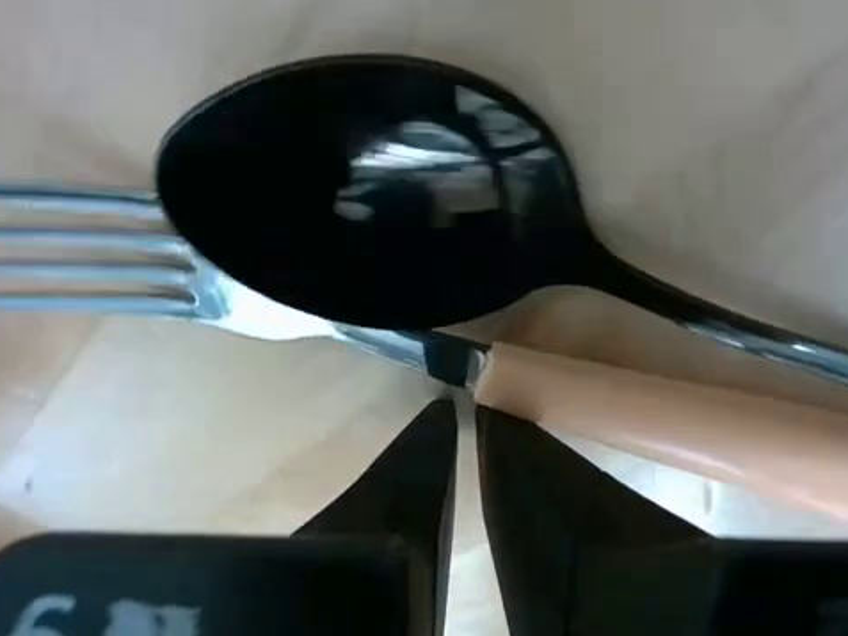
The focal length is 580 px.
Which border of the frame, left or right, lies furthest from the fork seen at (31, 269)? -> Right.
If y increases upward from the bottom of the image, is the y of the tan handle seen at (688, 418) minus the y of the dark spoon seen at (368, 196) positive or negative? -> Negative.
To give the fork seen at (31, 269) more sideways clearance from the tan handle seen at (688, 418), which way should the fork seen at (31, 269) be slid in the image, left or right? -> Left.
Sweeping across the picture rightward, which of the dark spoon seen at (368, 196) or the tan handle seen at (688, 418) gets touched last? -> The tan handle.
Reading the photo as a north-up map, which of the tan handle seen at (688, 418) or the dark spoon seen at (368, 196) would you reach first when walking in from its northern edge? -> The dark spoon.
